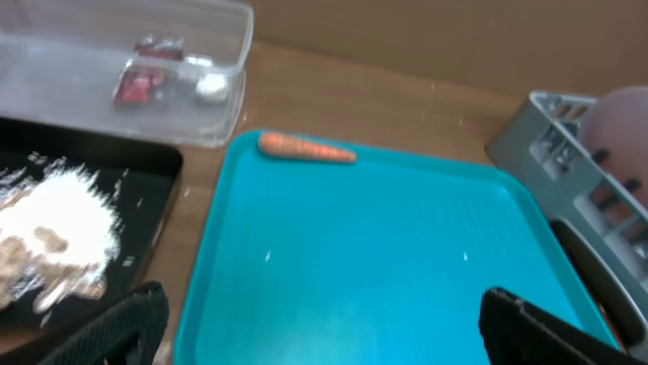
Question: What side-to-side motion aligns the claw with the carrot, in millimeters?
Answer: 52 mm to the left

Question: How far in front of the end effector tip, along its axis, is the black tray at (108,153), in millimeters?
Answer: approximately 248 mm

Question: Would the carrot remain out ahead of the end effector after it moves 200 mm forward? Return a boolean.
Answer: true

Question: Need the left-right offset of the black tray wrt the fingertips. Give it in millimeters.
Answer: 226 mm to the left

